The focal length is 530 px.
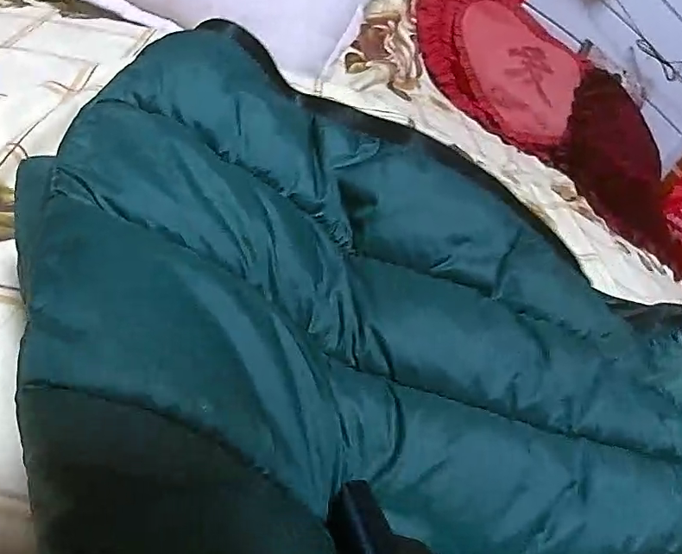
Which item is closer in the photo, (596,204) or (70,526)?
(70,526)

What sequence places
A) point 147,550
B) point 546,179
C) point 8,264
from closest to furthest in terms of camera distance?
point 147,550 < point 8,264 < point 546,179

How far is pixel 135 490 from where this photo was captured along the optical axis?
8.2 cm

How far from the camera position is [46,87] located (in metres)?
0.32

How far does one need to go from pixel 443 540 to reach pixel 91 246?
0.435 ft

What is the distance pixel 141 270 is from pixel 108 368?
2.9 cm

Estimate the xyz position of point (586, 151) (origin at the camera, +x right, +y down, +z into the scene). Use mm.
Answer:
(535, -284, 1044)

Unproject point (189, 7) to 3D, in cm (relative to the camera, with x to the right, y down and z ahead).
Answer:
(-15.3, -31.3, 53.4)

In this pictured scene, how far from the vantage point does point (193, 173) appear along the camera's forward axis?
152mm

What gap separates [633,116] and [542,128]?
38.0cm

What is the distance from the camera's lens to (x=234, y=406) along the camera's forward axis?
0.11m

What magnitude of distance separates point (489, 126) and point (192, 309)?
3.190ft

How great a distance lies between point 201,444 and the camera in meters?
0.10

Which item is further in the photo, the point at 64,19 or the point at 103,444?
the point at 64,19

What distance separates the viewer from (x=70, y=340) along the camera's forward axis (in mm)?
103

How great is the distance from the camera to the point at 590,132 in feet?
3.47

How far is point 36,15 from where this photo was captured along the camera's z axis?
439 millimetres

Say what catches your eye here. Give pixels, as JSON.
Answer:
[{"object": "green puffer jacket", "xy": [457, 356]}]
